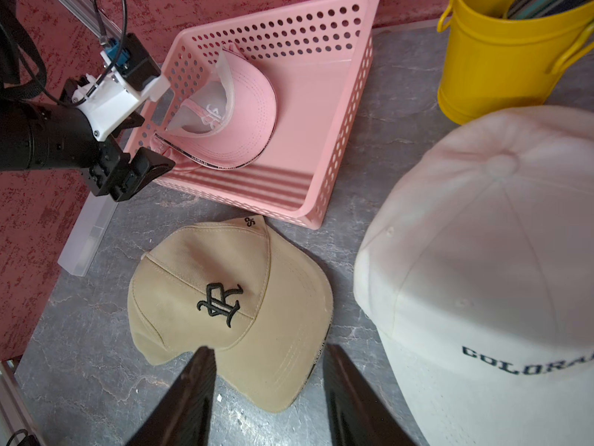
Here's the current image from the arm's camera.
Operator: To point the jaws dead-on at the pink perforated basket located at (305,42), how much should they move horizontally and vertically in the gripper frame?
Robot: Approximately 5.5 centimetres to the right and 13.8 centimetres up.
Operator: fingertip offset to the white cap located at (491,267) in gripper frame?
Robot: Approximately 12.4 centimetres to the right, 0.4 centimetres up and 5.1 centimetres forward.
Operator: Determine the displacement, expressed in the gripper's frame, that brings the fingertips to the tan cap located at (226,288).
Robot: The TCP reaches the tan cap located at (226,288) after a tool-frame translation of 4.4 centimetres to the left, 9.7 centimetres down and 14.7 centimetres forward.
